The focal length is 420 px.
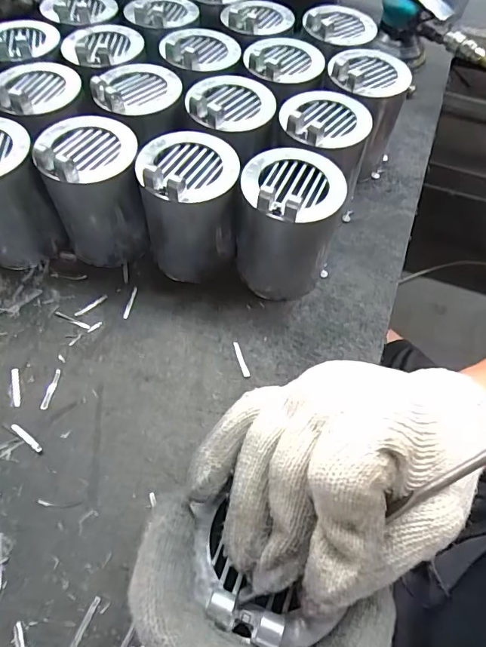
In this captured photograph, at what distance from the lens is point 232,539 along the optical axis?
0.640 feet

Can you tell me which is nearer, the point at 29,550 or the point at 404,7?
the point at 29,550

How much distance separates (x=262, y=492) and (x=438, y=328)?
1266mm

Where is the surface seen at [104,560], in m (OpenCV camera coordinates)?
(-0.097, 0.166, 0.297)

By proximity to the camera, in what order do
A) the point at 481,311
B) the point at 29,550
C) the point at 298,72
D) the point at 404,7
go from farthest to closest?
the point at 481,311 > the point at 404,7 > the point at 298,72 > the point at 29,550

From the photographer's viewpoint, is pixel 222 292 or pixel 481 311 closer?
pixel 222 292

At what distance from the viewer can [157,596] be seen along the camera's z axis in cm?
17.9

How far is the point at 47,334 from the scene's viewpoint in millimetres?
392

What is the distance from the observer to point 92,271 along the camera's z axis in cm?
43.4

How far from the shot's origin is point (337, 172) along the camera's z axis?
1.192ft

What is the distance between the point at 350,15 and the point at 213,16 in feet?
0.532

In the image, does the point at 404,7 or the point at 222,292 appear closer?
the point at 222,292

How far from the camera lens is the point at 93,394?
362mm

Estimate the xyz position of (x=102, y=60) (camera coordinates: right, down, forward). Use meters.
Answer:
(-0.141, -0.264, 0.425)

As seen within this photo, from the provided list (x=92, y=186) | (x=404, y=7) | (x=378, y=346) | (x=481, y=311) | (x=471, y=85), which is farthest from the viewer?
(x=471, y=85)

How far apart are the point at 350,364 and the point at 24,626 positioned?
271mm

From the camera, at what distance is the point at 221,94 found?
0.425 m

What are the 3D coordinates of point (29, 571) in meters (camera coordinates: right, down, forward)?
(-0.147, 0.171, 0.292)

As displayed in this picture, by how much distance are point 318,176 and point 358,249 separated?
0.125 metres

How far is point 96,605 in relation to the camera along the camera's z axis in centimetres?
28.3

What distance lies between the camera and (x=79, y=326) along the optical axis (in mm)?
398

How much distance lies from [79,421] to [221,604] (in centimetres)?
21.1

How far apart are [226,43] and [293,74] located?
88 mm
